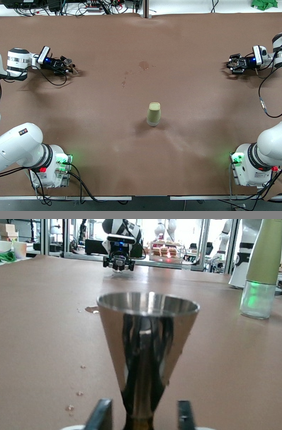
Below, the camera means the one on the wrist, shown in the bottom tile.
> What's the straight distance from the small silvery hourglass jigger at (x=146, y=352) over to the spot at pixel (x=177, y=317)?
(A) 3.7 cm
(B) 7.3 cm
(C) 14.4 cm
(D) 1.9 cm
D
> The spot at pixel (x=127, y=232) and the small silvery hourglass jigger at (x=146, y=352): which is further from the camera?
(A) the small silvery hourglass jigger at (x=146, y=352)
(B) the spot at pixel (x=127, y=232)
B
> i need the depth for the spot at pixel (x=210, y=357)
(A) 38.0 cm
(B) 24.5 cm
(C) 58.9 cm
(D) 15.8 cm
A
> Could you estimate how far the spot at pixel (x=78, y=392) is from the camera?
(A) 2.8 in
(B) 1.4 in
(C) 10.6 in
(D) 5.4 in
C
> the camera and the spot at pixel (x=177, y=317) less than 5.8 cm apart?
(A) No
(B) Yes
A
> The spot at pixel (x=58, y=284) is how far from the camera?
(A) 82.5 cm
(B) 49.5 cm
A
